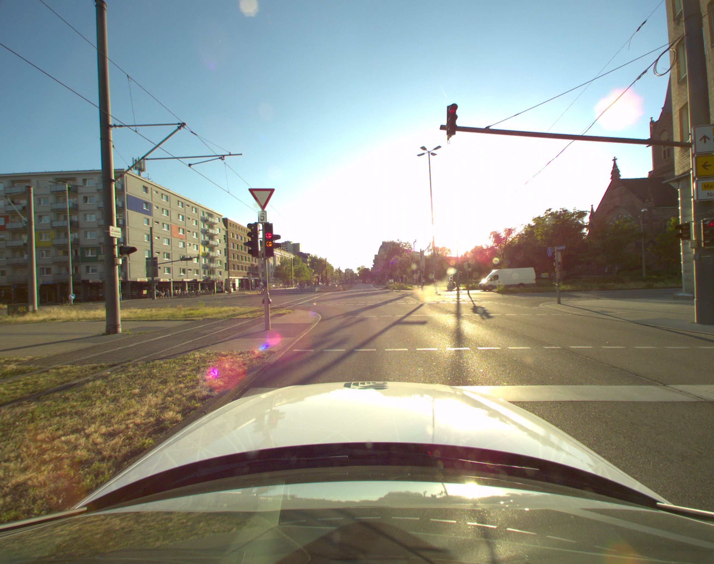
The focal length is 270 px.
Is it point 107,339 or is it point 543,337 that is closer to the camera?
point 543,337

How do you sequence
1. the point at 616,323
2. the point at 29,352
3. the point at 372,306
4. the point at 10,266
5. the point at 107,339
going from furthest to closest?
the point at 10,266 > the point at 372,306 > the point at 616,323 > the point at 107,339 > the point at 29,352

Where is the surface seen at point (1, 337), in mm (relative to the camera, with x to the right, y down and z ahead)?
(-11661, 1821, 8639)

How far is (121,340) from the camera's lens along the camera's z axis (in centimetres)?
802

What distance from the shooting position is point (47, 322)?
1212 centimetres

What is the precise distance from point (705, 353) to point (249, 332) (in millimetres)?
10895

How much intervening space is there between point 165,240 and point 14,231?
1975 cm

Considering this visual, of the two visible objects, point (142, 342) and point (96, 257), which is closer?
point (142, 342)

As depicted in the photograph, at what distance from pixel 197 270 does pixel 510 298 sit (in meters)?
63.9

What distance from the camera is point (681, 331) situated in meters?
7.57

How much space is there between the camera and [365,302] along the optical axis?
19.5 m

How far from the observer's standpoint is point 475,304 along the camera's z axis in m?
16.6

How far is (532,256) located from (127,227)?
74894mm

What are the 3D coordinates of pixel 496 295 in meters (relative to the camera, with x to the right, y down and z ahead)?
(11.61, 1.31, 23.11)

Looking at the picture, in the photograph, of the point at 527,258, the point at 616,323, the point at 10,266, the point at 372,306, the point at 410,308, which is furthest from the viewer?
the point at 527,258

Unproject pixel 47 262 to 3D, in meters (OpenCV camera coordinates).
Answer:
(-51.15, -2.86, 43.46)

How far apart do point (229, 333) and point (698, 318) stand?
48.7 ft

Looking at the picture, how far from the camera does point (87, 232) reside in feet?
142

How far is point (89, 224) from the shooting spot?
43174 millimetres

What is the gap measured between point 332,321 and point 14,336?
10.4m

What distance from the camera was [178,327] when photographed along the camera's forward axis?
1015 centimetres

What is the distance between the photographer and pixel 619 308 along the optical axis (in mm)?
12271

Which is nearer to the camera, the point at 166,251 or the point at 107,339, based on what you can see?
the point at 107,339
